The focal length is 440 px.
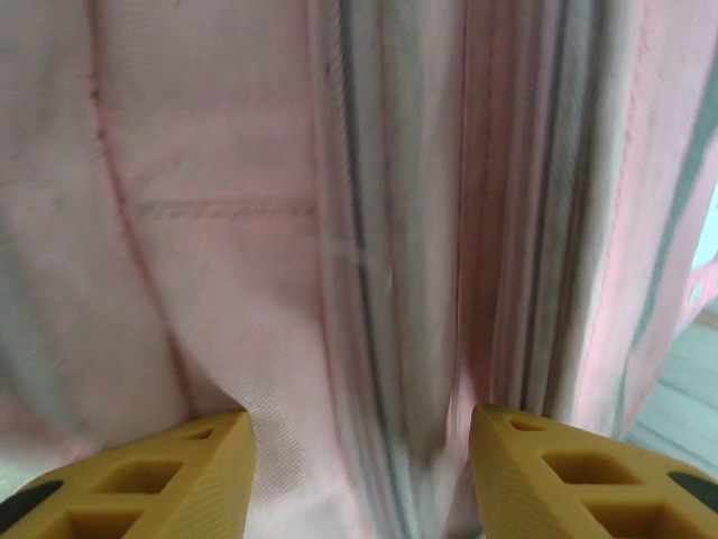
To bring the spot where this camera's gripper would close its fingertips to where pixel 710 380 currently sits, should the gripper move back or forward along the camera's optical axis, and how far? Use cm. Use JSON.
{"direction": "forward", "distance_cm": 53.5}

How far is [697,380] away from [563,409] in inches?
28.75

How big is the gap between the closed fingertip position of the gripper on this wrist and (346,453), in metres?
0.012

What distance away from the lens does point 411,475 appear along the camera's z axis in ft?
0.337

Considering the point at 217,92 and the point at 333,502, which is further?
the point at 333,502

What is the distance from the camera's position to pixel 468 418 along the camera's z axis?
99mm

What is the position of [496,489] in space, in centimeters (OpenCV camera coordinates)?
(2.5, 4.0, 7.8)

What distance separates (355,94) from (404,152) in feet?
0.039

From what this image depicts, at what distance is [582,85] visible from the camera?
67mm

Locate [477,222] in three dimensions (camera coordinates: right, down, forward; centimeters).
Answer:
(2.3, -0.8, 8.2)

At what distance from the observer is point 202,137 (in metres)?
0.068

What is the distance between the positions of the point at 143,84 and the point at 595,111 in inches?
2.73

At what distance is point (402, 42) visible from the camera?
0.064 metres

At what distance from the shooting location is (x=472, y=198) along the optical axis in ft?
0.263

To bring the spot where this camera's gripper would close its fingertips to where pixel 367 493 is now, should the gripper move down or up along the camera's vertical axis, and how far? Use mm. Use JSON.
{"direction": "down", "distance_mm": 22}

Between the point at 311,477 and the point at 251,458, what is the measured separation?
1.5 cm

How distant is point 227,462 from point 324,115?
62 millimetres

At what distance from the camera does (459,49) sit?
0.069 m

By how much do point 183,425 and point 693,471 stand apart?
0.085 m

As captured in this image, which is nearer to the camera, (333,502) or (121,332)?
(121,332)

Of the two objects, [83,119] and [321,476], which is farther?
[321,476]

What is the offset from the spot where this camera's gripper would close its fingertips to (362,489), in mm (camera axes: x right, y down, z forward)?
(1, 20, 13)

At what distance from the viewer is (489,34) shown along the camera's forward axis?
68 mm

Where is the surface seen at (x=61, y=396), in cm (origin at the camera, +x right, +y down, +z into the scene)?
(-4.9, 2.2, 7.2)

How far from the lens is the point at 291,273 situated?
0.080 m
